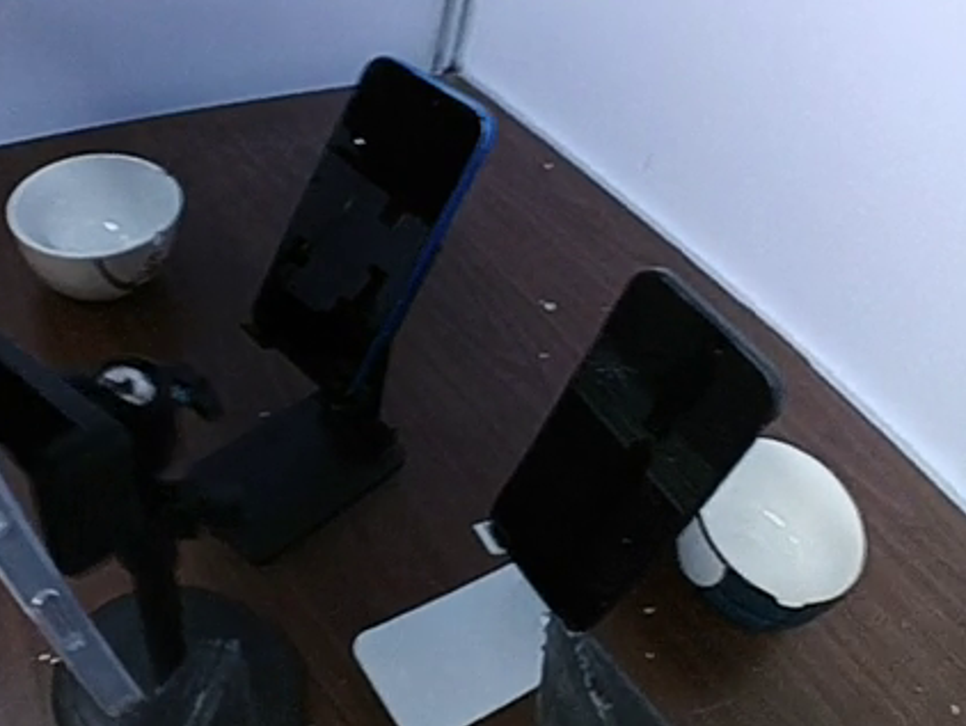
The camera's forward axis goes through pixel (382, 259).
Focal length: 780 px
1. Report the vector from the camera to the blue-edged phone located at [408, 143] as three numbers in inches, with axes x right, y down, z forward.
0.4, -1.9, 12.8
